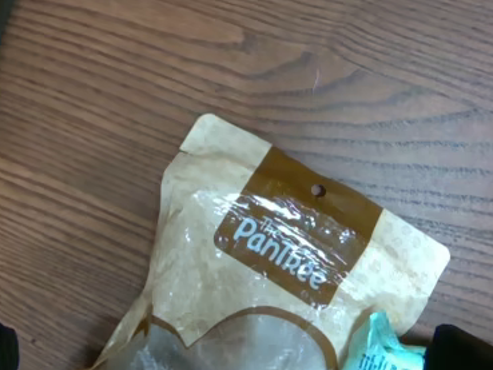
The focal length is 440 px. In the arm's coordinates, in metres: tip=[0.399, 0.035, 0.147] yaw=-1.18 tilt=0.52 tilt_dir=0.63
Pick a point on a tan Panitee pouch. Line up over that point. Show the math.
Tan Panitee pouch: at (285, 257)
Where the gripper would land: (247, 267)
Gap right in the picture ~ 0.019 m
Gap up in the picture ~ 0.005 m
Picture right, in the arm's axes = (cos(yaw), sin(yaw)) = (cos(-1.18), sin(-1.18)) = (0.381, -0.925)
Picture up, in the arm's axes = (-sin(yaw), cos(yaw)) = (0.925, 0.381)
Move = gap right * picture right + gap up * picture up = 0.019 * (0.381, -0.925) + 0.005 * (0.925, 0.381) = (0.012, -0.016) m
New position = tip + move = (0.399, 0.035) + (0.012, -0.016) = (0.411, 0.019) m
Distance to move = sqrt(0.012**2 + (-0.016)**2) = 0.02000 m
Lined up to begin with (within 0.02 m)? 0.02000 >= 0.02, so no
